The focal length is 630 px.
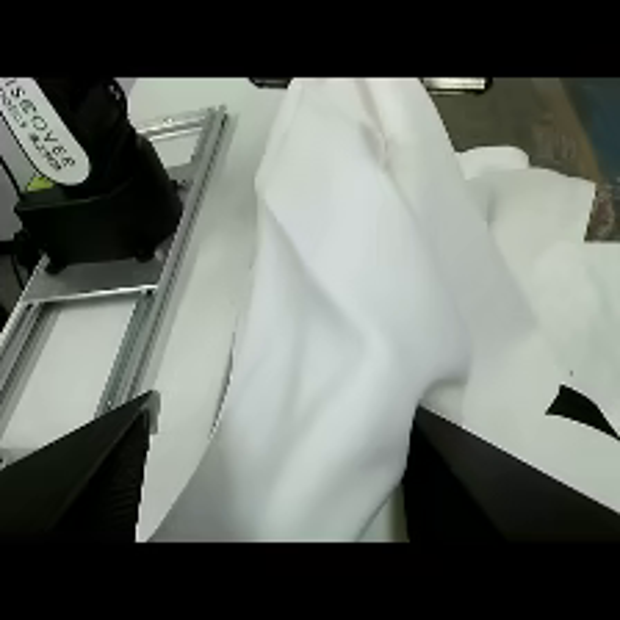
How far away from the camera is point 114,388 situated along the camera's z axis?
54.0 centimetres

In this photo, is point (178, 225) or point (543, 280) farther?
point (178, 225)

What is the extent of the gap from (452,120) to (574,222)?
23.7 centimetres

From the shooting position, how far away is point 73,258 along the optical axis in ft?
2.098

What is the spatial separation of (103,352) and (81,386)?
38 mm

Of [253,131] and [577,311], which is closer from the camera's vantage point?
[577,311]

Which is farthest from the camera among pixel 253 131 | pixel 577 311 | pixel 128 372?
pixel 253 131

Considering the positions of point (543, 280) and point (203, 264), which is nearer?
point (543, 280)

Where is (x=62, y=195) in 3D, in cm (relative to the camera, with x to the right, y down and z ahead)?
(-19.2, -13.8, 58.9)

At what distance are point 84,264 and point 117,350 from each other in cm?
12.4

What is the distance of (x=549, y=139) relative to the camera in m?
0.569

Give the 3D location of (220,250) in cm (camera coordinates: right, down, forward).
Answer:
(-4.8, -9.2, 62.7)

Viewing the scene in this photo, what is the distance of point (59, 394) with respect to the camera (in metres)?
0.559

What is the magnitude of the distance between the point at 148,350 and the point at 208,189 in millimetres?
233

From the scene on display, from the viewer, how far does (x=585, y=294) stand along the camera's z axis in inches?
15.85

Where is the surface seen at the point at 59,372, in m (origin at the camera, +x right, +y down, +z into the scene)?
(-0.191, 0.027, 0.579)

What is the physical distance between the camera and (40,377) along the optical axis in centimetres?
58.3

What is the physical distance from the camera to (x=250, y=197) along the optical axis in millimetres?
669

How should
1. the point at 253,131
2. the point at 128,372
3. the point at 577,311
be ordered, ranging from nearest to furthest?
the point at 577,311 → the point at 128,372 → the point at 253,131

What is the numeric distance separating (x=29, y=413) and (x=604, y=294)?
458 millimetres

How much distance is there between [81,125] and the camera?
50.9 centimetres

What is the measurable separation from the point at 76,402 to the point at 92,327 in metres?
0.090

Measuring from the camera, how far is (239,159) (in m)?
0.730
